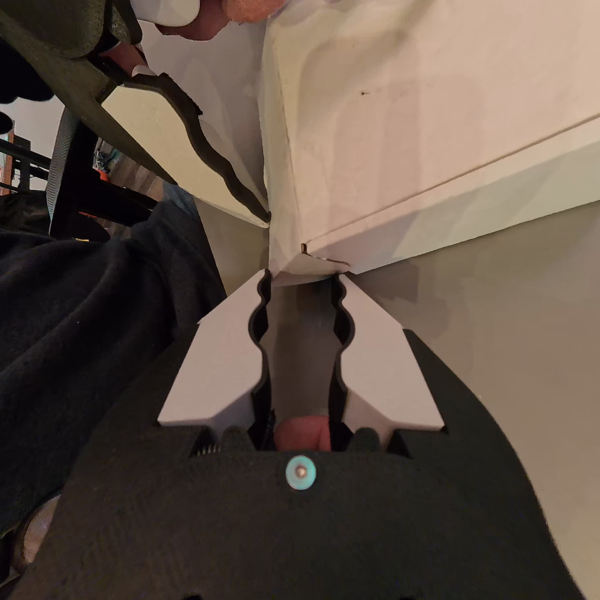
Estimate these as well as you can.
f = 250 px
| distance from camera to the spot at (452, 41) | 8.5 cm. |
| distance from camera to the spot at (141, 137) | 11.9 cm. |
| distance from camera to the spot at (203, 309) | 23.1 cm. |
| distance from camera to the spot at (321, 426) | 15.5 cm. |
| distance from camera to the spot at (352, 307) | 10.4 cm. |
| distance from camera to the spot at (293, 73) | 12.6 cm. |
